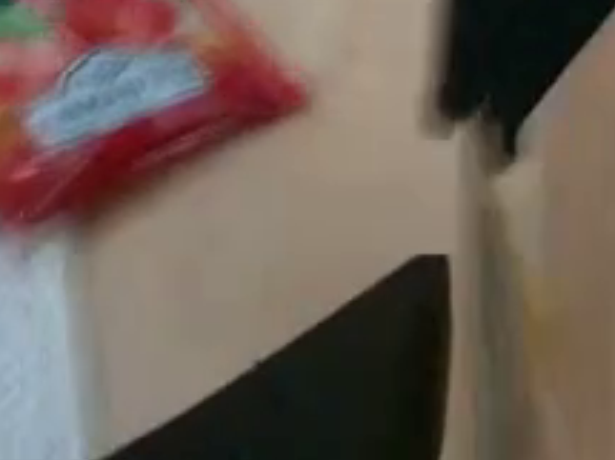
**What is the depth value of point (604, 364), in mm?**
Close to 167 millimeters.

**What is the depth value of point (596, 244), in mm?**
Close to 179 millimeters.

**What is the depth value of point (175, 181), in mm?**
Close to 185 millimeters.

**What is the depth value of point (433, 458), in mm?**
Close to 98 millimeters.

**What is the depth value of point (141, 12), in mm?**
Close to 197 millimeters.

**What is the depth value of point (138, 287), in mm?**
Close to 174 millimeters.

